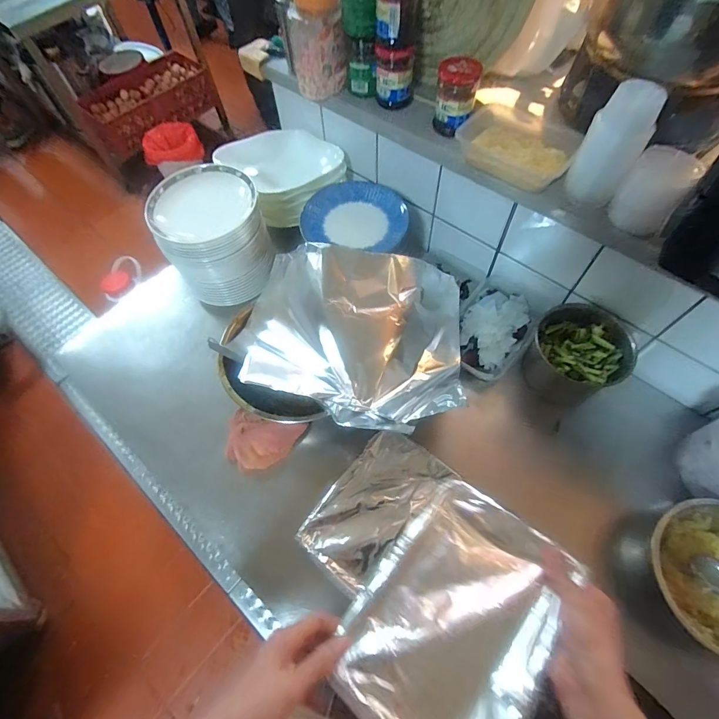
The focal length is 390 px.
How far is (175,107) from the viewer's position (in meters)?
2.136

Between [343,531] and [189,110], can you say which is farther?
[189,110]

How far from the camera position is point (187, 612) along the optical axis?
4.243ft

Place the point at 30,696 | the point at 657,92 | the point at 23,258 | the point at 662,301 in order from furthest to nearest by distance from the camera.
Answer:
the point at 23,258 → the point at 30,696 → the point at 662,301 → the point at 657,92

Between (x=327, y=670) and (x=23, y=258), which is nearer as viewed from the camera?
(x=327, y=670)

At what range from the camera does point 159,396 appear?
2.514 ft

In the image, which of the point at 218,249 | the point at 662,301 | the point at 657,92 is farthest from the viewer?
the point at 218,249

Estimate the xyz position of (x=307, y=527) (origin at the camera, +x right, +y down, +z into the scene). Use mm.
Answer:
(-81, 263, 612)

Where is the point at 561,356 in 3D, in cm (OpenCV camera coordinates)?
(34.2, -0.5, 66.1)

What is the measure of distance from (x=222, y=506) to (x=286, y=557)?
0.447 feet

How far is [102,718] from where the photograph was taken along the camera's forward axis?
1.141 meters

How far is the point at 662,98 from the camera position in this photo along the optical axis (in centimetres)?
46.2

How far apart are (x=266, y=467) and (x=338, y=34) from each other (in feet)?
2.466

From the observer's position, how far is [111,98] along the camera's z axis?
2.162 metres

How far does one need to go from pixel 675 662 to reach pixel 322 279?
0.798 m

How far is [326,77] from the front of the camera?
71.1 centimetres

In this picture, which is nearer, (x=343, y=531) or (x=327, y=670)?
(x=327, y=670)

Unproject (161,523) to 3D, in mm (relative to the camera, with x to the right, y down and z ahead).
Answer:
(-728, 601, 1438)

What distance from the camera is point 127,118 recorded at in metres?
2.028

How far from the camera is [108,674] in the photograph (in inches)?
47.43

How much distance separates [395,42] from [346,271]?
363mm

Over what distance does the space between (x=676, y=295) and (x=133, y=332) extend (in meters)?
0.982

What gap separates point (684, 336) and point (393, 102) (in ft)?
2.094
